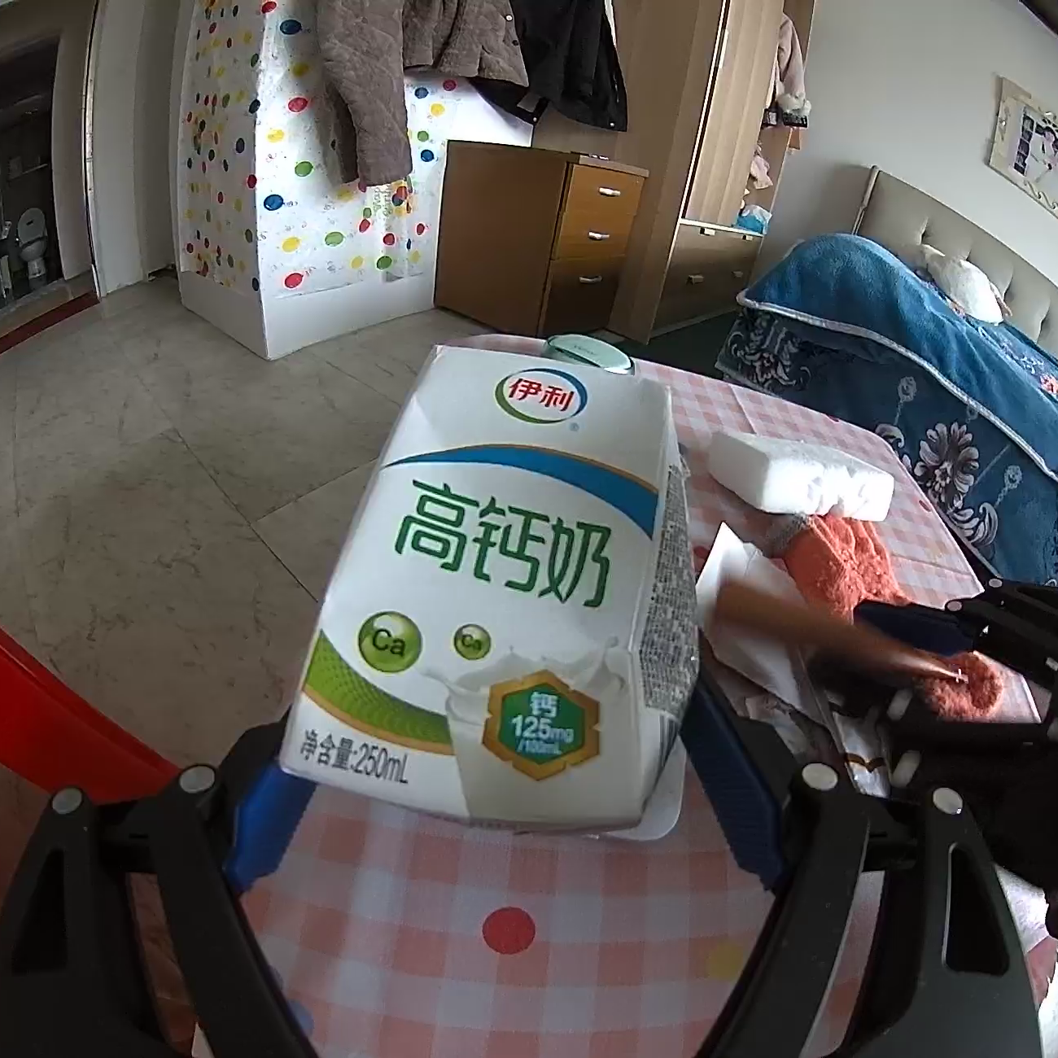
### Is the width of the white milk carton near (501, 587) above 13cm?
No

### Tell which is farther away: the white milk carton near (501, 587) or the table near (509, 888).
The table

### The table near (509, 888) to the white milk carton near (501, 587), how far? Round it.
0.10m

